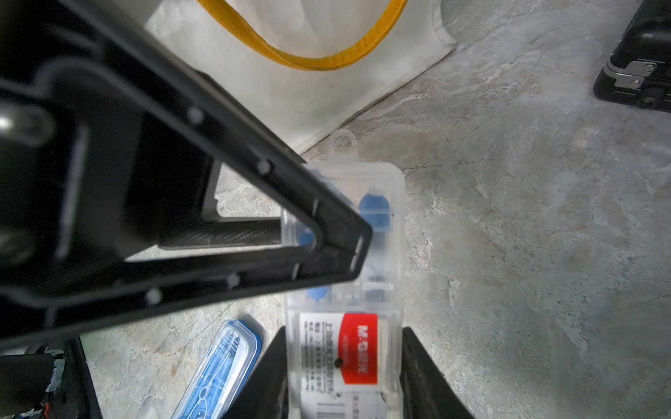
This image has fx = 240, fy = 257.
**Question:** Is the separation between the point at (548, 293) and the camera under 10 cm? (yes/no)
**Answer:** no

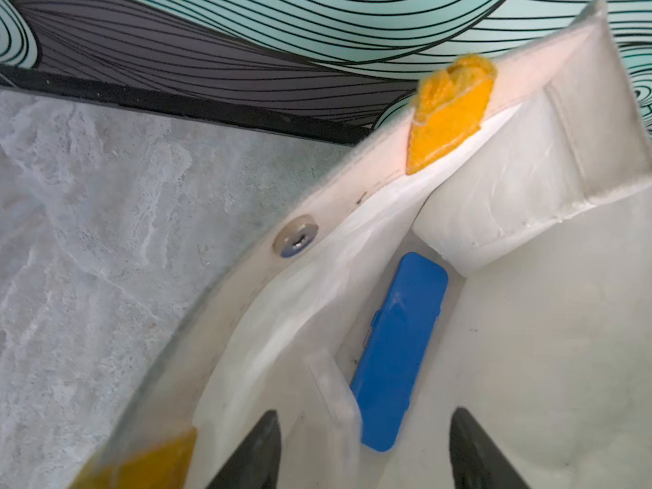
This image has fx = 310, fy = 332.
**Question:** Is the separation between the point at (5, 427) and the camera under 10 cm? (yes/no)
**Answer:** no

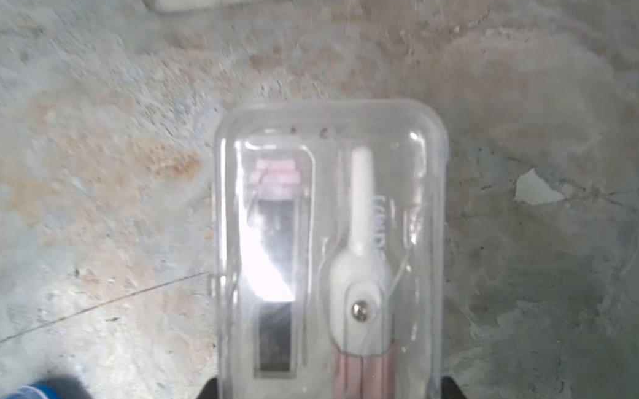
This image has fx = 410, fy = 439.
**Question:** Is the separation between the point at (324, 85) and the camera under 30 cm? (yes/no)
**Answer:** yes

